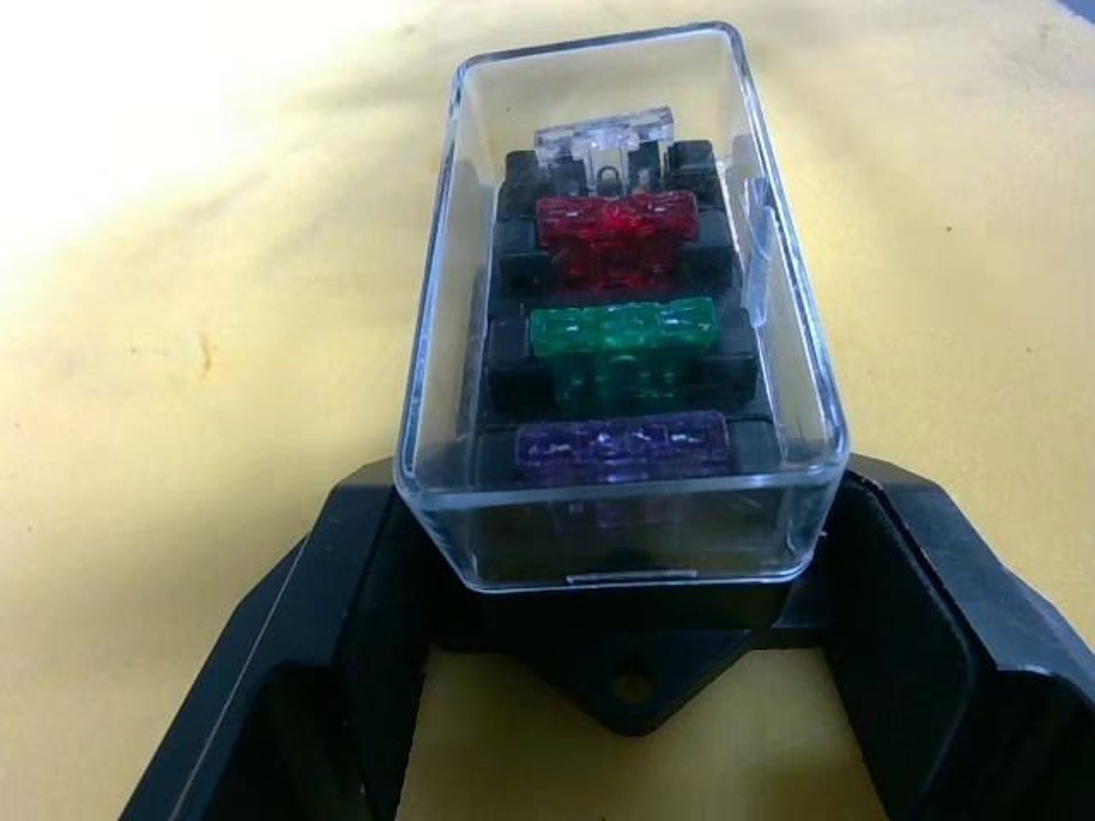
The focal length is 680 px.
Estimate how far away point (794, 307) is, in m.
0.080
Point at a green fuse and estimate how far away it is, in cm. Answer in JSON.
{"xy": [613, 358], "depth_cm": 7.8}
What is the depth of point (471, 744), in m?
0.084
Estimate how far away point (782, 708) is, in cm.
8.1
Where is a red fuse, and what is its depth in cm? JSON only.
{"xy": [606, 243], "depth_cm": 9.5}
